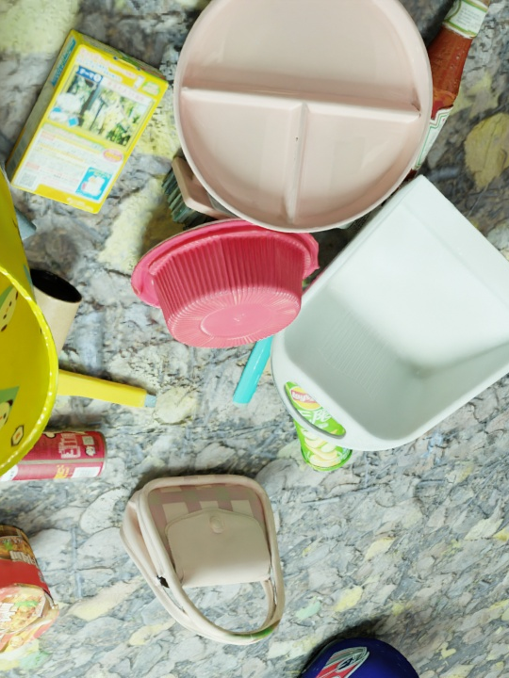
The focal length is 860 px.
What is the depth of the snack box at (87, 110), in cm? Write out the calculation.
Endpoints: (122, 52), (51, 199)
Physical size ≈ 14.0 cm
Size in pixels = sqrt((122 - 51)^2 + (199 - 52)^2) = 163 px
Depth = focal length * physical size / size in pixels = 860 * 14.0 / 163 = 73.9 cm
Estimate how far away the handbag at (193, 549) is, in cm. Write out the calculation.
Endpoints: (212, 474), (212, 640)
Physical size ≈ 21.0 cm
Size in pixels = 640 - 474 = 166 px
Depth = focal length * physical size / size in pixels = 860 * 21.0 / 166 = 108.8 cm
